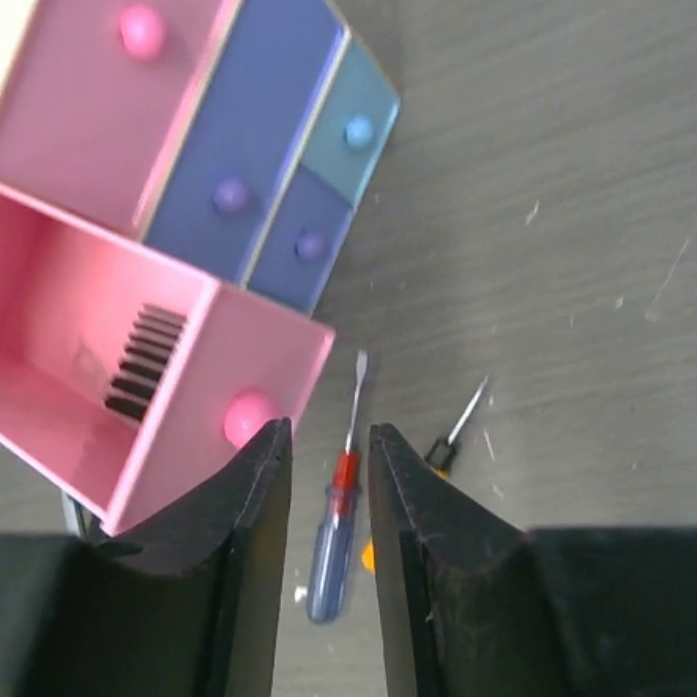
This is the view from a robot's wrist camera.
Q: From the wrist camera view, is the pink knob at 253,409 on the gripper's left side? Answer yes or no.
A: Yes.
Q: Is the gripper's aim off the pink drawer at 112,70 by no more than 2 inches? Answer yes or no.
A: No.
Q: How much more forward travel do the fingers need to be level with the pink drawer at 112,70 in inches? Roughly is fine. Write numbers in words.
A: Six inches.
